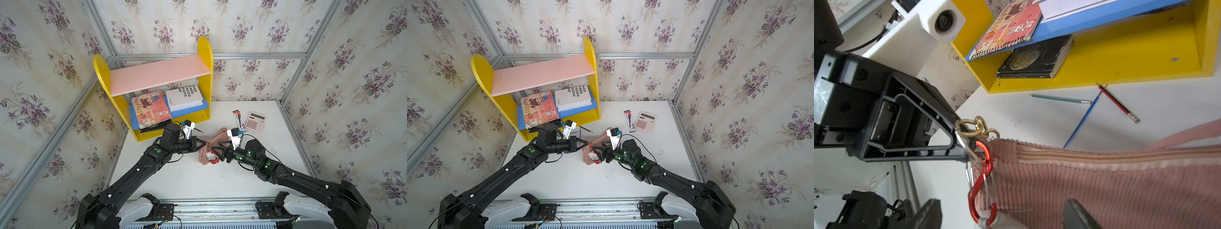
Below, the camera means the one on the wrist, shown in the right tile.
As far as I can tell, the red carabiner located at (977, 188) is 12 cm from the camera.
